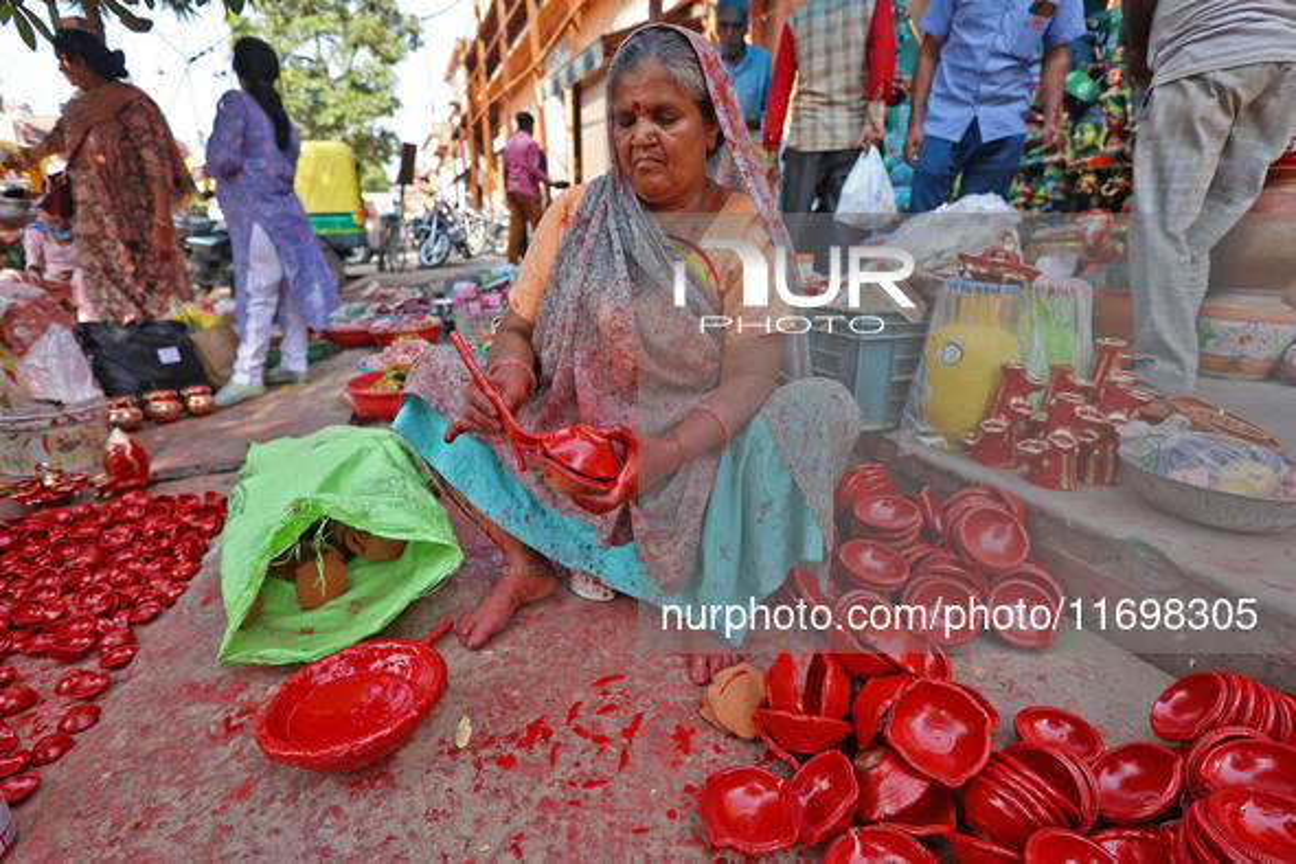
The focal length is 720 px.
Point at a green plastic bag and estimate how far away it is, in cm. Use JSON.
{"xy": [340, 496], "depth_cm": 98.8}
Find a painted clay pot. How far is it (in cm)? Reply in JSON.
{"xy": [939, 731], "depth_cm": 75.4}
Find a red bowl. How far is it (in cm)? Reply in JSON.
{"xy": [351, 705], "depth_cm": 83.3}
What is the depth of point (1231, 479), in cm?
95.6
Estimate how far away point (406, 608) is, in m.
1.067
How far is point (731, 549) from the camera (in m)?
0.933
